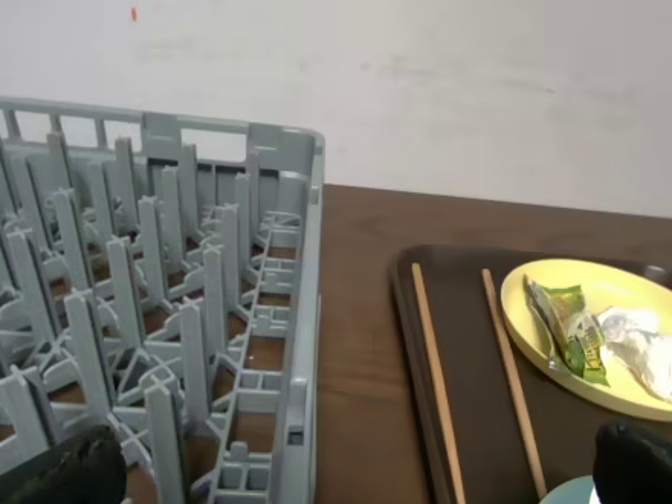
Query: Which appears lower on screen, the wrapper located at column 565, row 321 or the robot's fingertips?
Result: The robot's fingertips.
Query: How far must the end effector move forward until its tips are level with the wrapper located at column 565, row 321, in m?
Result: 0.262 m.
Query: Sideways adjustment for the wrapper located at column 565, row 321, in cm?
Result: Right 16.8 cm.
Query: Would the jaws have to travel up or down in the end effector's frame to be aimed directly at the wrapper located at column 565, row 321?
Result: Down.
